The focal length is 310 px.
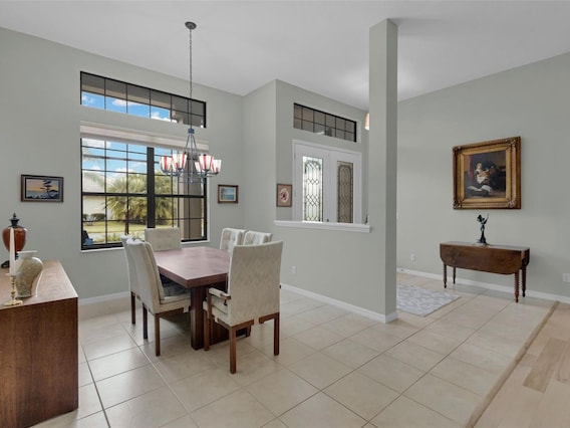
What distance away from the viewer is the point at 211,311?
2.61 meters

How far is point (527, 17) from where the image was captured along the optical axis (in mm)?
3080

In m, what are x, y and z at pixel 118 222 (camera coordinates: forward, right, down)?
(4.38, -2.28, 0.12)

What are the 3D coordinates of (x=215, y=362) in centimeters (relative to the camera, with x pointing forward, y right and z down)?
(253, -56, 119)

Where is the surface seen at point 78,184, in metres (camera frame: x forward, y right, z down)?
(3.95, -2.55, -0.37)

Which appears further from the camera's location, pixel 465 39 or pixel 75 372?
pixel 465 39

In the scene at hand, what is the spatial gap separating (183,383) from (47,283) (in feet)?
4.11

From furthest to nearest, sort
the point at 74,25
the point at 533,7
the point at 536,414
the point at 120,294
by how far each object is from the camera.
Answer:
the point at 120,294 > the point at 74,25 > the point at 533,7 > the point at 536,414

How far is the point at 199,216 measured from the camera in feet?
16.8

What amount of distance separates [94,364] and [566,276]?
5.25 metres

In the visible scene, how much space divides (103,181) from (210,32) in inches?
93.0

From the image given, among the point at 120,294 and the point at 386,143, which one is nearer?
the point at 386,143

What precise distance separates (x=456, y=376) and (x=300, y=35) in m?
3.67

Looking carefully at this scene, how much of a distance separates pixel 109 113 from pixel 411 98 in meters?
4.77

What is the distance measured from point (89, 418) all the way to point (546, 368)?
10.6 ft

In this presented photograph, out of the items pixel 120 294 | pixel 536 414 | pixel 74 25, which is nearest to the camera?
pixel 536 414

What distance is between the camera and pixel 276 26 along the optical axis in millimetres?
3393

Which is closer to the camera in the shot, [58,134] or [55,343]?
[55,343]

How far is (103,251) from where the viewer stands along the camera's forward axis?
416 cm

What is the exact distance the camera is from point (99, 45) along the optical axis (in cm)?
386

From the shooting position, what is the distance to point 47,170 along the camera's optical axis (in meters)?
3.76

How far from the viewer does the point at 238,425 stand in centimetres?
180

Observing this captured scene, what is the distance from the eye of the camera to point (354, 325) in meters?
3.25
